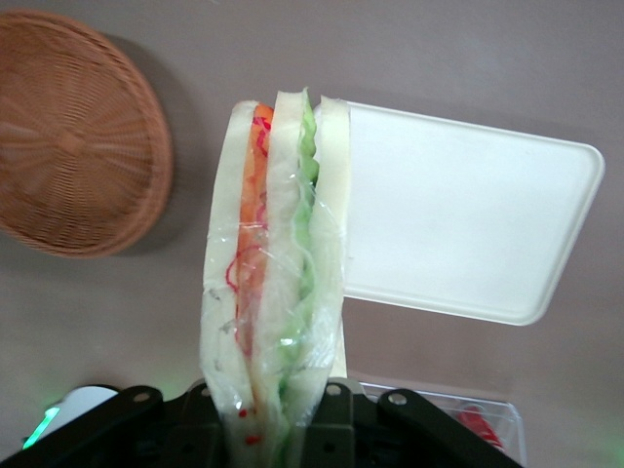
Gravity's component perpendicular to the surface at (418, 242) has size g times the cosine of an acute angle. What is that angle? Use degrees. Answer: roughly 0 degrees
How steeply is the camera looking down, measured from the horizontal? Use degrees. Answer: roughly 71 degrees
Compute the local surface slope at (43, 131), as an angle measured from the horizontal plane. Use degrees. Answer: roughly 1 degree
